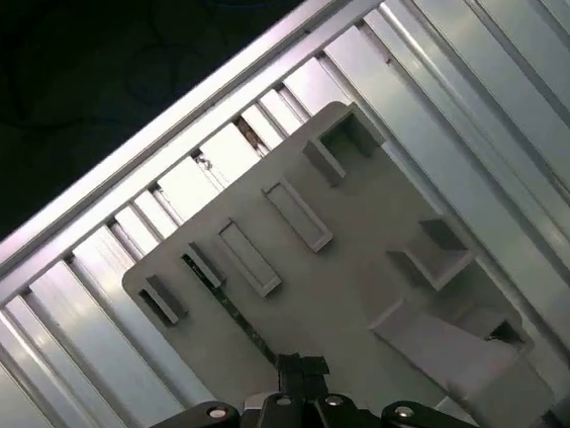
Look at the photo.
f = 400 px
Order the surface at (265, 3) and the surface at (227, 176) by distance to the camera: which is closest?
The surface at (227, 176).

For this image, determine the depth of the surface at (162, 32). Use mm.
1122 millimeters.

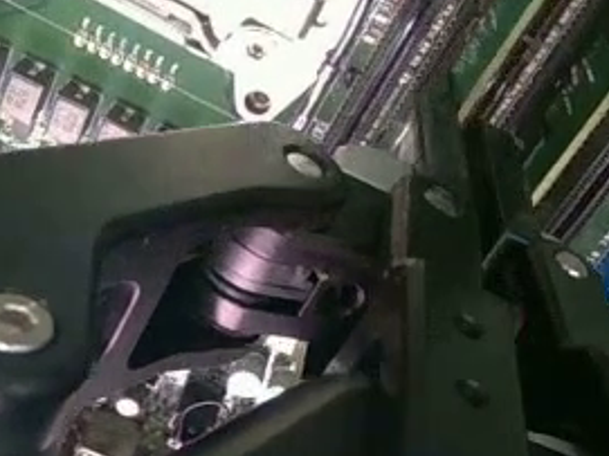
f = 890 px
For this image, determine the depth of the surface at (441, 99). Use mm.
159 millimeters.

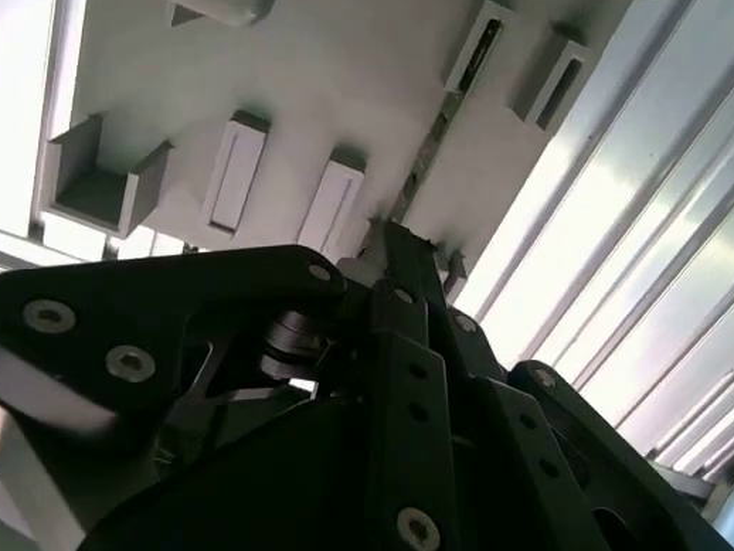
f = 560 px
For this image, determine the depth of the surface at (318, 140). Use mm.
259 millimeters.

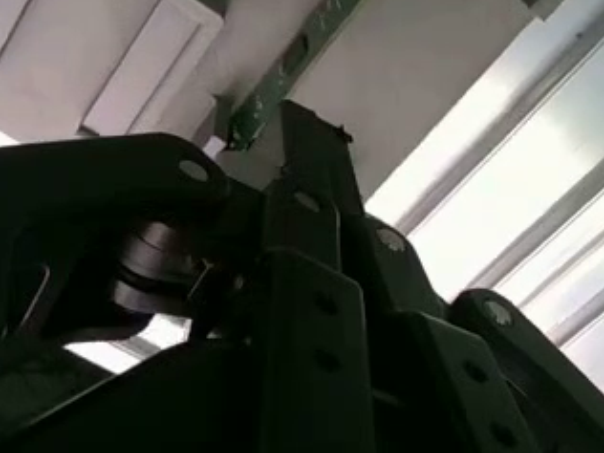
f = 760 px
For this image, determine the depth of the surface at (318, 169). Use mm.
148 millimeters.

